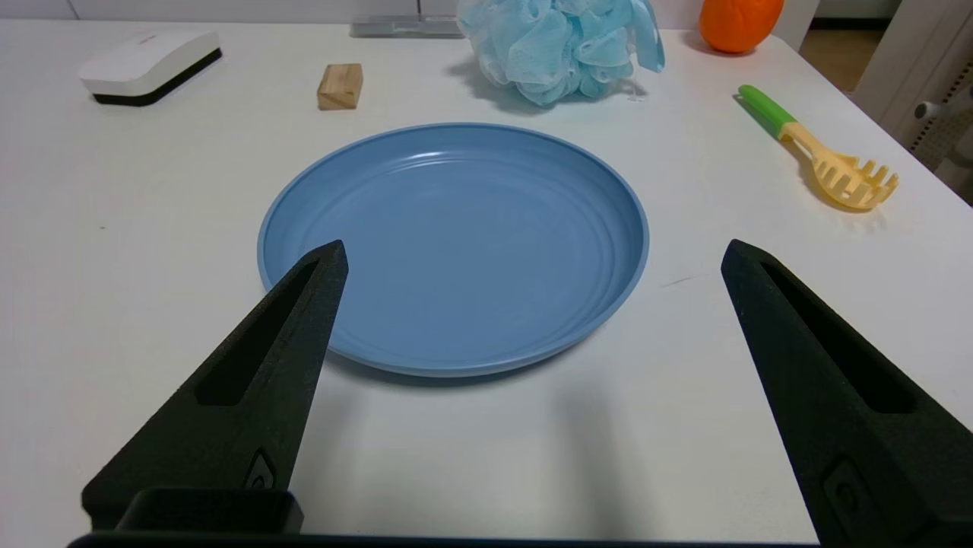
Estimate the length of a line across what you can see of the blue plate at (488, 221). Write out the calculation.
Actual size ≈ 18.9 cm
Opposite edges: (258, 250), (647, 250)
Size in the image = 647 − 258 = 389 px
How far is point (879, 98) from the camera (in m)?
1.326
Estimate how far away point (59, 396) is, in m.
0.212
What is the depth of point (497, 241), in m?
0.278
